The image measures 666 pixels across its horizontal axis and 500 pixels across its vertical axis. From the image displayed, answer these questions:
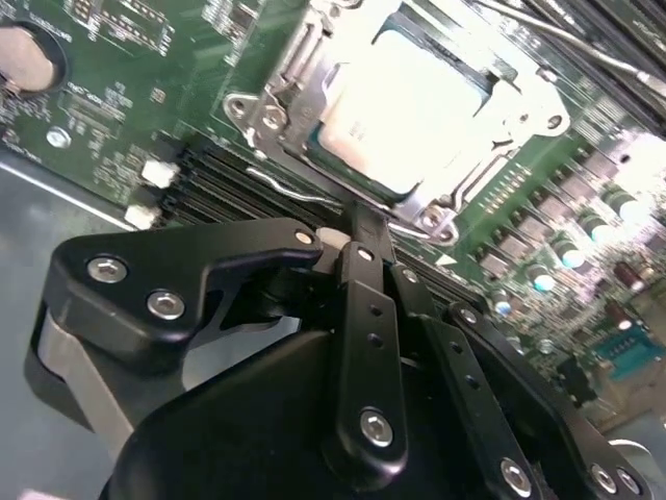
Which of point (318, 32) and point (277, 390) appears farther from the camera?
point (318, 32)

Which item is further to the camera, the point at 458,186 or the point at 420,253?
the point at 420,253

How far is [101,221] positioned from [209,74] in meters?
0.074

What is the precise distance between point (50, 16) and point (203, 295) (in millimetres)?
120

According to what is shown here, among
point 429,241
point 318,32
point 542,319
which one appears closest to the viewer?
point 318,32

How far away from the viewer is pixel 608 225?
156 mm

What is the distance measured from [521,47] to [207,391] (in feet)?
0.439

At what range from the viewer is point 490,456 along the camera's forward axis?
0.066 meters

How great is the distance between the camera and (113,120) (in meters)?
0.150

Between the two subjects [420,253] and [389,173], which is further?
[420,253]

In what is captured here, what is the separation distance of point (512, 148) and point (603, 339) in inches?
4.65

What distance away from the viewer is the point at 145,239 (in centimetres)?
8.2

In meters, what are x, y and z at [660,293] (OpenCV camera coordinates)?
(0.143, 0.020, 0.177)

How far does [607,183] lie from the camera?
15.5 cm

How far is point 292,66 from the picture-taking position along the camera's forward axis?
13.1 centimetres

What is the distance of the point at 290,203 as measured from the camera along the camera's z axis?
6.45 inches

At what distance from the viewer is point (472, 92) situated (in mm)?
132

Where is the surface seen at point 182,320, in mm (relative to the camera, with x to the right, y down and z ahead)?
(-25, 12, 69)

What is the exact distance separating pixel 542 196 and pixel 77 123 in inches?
6.91

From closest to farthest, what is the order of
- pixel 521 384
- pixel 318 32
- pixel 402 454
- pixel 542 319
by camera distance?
1. pixel 402 454
2. pixel 521 384
3. pixel 318 32
4. pixel 542 319

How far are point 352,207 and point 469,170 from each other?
0.045 m

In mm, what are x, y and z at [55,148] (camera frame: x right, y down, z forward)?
(-106, -38, 157)

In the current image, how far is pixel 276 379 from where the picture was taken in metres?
0.072
